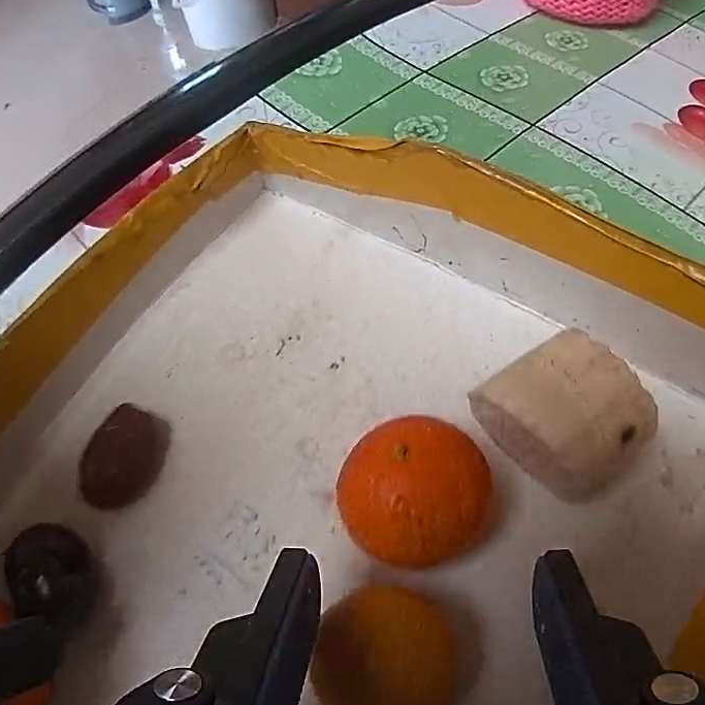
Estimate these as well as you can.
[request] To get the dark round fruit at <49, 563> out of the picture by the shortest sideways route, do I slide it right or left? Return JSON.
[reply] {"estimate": "left"}
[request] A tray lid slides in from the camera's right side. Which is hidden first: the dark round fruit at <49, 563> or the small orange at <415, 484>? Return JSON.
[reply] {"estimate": "the small orange"}
